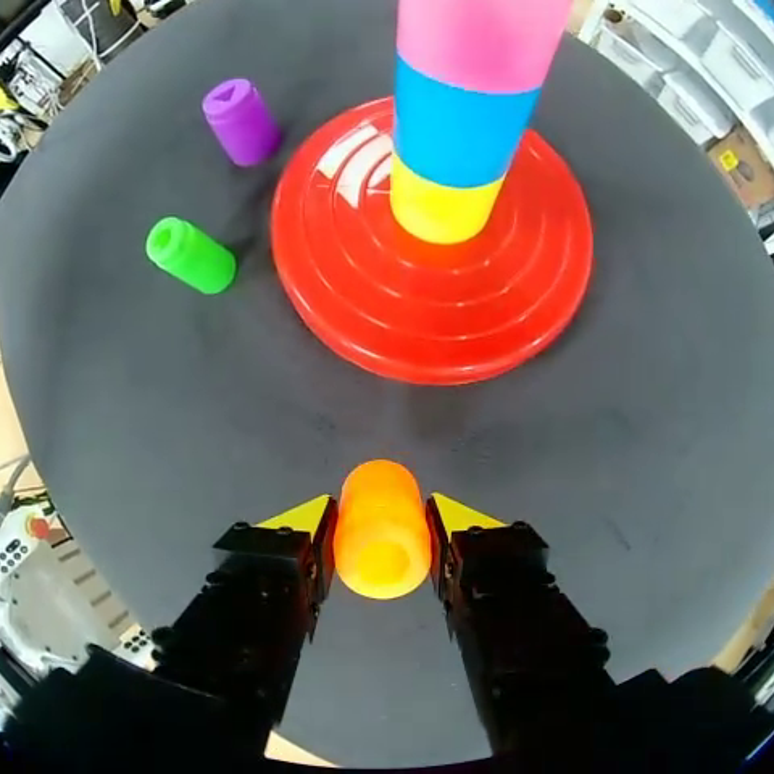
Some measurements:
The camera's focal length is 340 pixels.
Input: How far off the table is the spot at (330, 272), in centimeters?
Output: 2.3 cm
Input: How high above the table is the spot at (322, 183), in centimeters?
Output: 2.3 cm
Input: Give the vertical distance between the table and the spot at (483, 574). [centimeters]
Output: 9.4 cm
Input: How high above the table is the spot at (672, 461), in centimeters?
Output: 0.0 cm
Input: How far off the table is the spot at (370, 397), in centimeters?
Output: 0.0 cm
